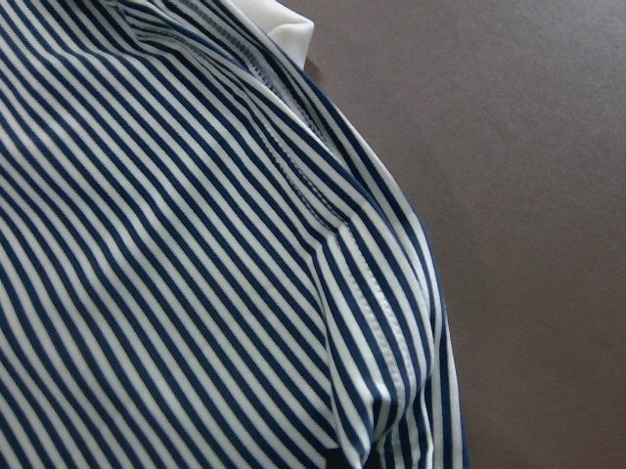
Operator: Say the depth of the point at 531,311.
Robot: about 17.0 centimetres
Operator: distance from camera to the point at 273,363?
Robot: about 15.5 centimetres
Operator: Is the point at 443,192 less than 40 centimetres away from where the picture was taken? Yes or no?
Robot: yes
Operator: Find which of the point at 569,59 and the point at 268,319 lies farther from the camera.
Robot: the point at 569,59
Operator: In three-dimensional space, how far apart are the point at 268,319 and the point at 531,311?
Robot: about 9.8 centimetres
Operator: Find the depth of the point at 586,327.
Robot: about 16.7 centimetres
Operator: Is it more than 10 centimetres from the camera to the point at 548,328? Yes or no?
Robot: yes
